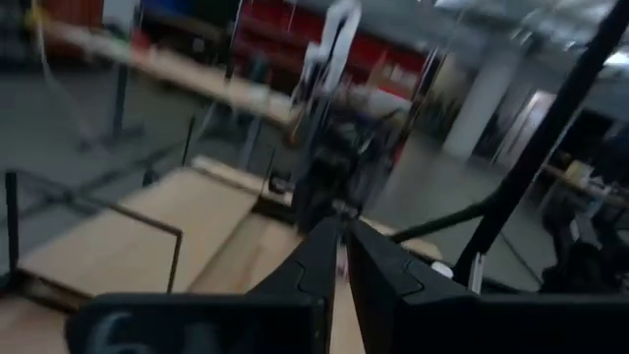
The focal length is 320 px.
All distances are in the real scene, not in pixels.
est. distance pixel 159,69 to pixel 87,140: 1.0 metres
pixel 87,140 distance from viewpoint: 2.6 metres
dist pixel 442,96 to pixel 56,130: 4.7 metres
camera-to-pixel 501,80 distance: 4.6 metres
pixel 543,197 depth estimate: 4.7 metres
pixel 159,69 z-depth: 2.2 metres
